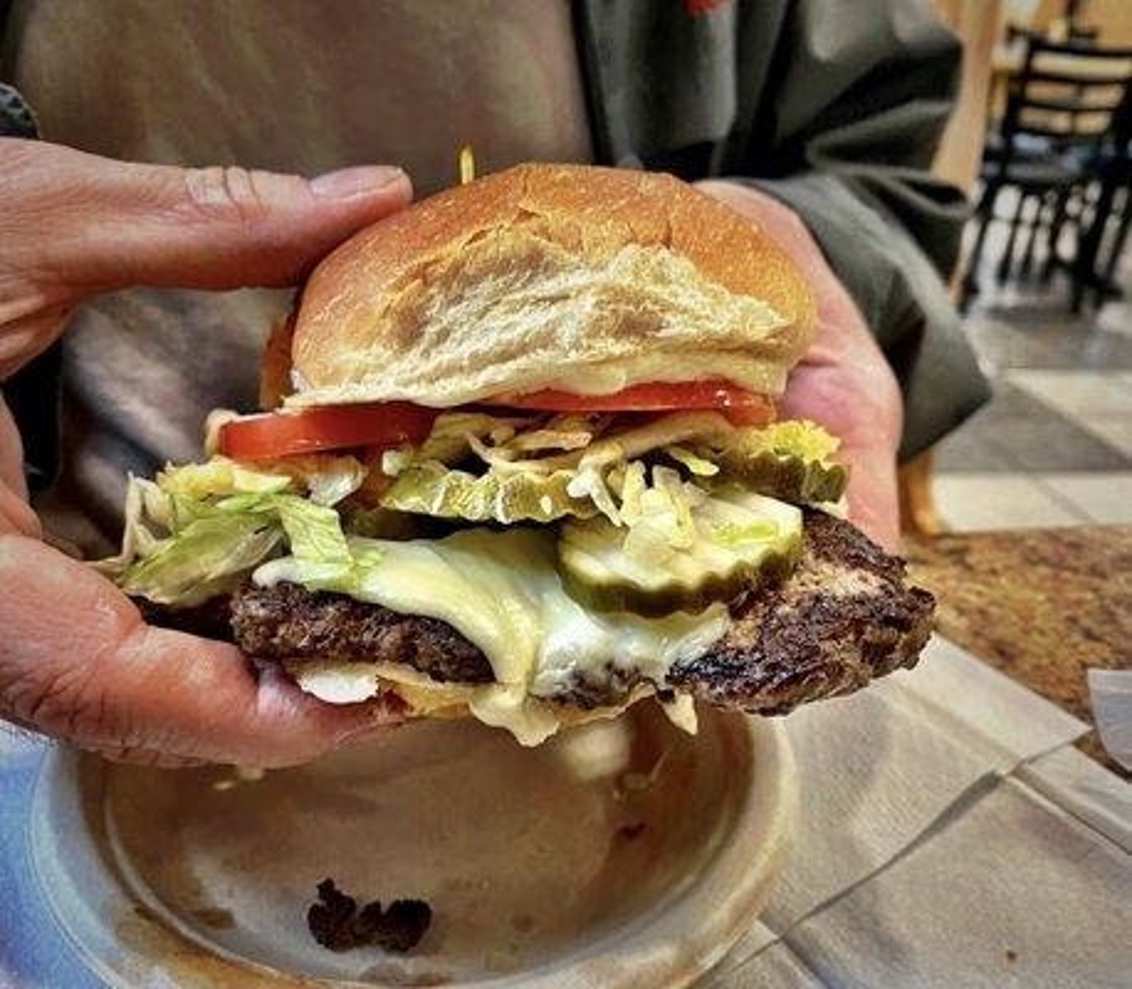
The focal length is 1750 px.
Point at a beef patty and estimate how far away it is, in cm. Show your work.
Location: (737, 671)
Edges: (238, 641), (930, 626)
Apparent size = sqrt((930 - 238)^2 + (641 - 626)^2) = 692 px
Physical size ≈ 13.4 cm
Depth = focal length * physical size / apparent size = 1750 * 13.4 / 692 = 33.9 cm
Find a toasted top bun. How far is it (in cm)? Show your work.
Location: (549, 295)
Edges: (297, 320), (802, 275)
Apparent size = sqrt((802 - 297)^2 + (320 - 275)^2) = 507 px
Physical size ≈ 9.9 cm
Depth = focal length * physical size / apparent size = 1750 * 9.9 / 507 = 34.2 cm
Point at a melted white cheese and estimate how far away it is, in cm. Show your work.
Location: (512, 619)
Edges: (265, 564), (700, 653)
Apparent size = sqrt((700 - 265)^2 + (653 - 564)^2) = 444 px
Physical size ≈ 8.6 cm
Depth = focal length * physical size / apparent size = 1750 * 8.6 / 444 = 33.9 cm
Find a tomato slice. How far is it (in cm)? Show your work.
Location: (653, 401)
Edges: (490, 399), (772, 404)
Apparent size = sqrt((772 - 490)^2 + (404 - 399)^2) = 282 px
Physical size ≈ 5.8 cm
Depth = focal length * physical size / apparent size = 1750 * 5.8 / 282 = 36.0 cm
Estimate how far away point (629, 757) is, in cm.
39.8
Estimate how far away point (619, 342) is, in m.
0.336
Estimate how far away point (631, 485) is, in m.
0.347
